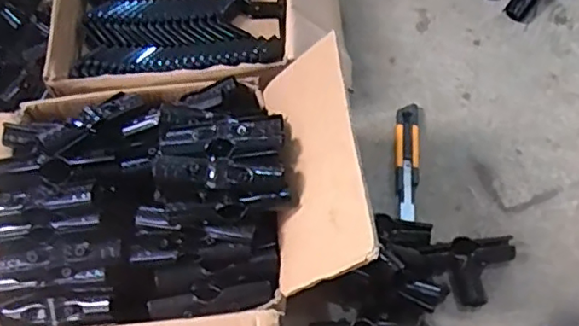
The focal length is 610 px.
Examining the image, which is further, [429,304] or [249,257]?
[429,304]

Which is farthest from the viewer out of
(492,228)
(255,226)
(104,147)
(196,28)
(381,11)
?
(381,11)

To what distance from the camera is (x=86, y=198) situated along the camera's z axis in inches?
25.40

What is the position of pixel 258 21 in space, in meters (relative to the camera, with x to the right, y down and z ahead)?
(-0.047, -0.216, 0.931)

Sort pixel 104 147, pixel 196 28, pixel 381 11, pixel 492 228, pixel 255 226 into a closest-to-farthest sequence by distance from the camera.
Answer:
pixel 255 226 < pixel 104 147 < pixel 492 228 < pixel 196 28 < pixel 381 11

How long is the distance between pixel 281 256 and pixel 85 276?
209mm

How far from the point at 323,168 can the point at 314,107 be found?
0.07m

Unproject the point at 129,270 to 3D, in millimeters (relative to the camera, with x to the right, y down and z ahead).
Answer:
(-171, 115, 651)

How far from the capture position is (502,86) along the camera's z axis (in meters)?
0.91

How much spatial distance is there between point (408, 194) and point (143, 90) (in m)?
0.38

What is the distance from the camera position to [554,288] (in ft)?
2.53

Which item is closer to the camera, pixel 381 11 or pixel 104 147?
pixel 104 147

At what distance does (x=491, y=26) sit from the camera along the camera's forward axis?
37.90 inches

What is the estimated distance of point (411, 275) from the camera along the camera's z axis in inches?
29.87

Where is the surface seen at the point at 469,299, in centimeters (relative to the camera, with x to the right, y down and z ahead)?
(21.6, 16.4, 74.0)

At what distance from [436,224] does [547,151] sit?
0.20 m

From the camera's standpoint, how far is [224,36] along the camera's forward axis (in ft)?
2.88

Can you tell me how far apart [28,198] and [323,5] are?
1.649 ft

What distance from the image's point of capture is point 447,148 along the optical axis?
868 millimetres

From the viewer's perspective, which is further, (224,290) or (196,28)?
(196,28)

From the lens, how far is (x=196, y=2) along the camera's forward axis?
36.43 inches

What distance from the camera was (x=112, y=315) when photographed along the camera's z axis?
2.105 ft

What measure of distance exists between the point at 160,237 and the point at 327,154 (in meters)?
0.20
